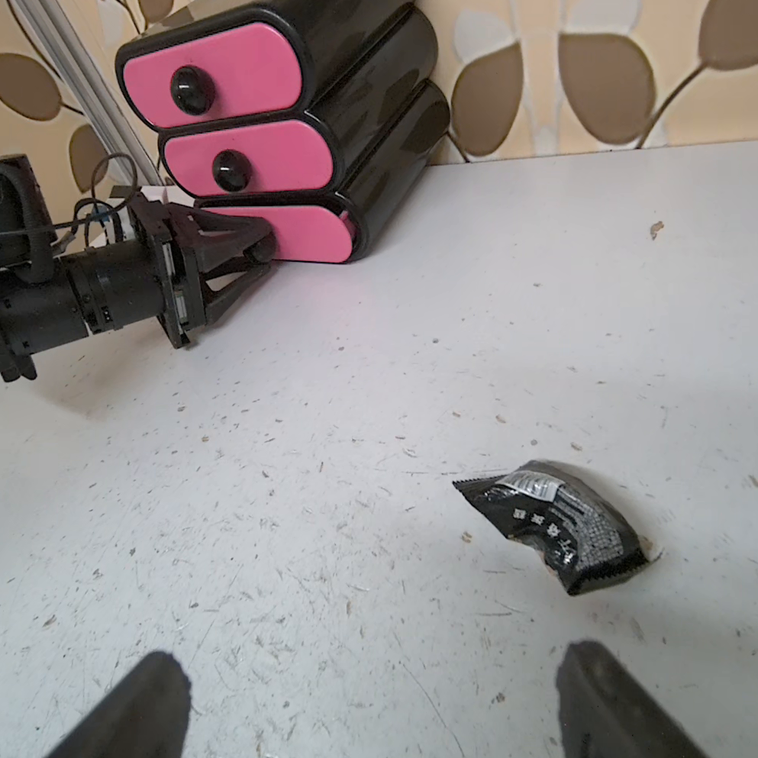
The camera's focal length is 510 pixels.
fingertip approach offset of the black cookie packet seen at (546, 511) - 11.6 centimeters.
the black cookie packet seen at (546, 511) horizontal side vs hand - Right.
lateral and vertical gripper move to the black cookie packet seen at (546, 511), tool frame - 7.9 centimeters to the right, then 5.5 centimeters down.
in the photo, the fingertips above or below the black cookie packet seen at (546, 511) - Below.
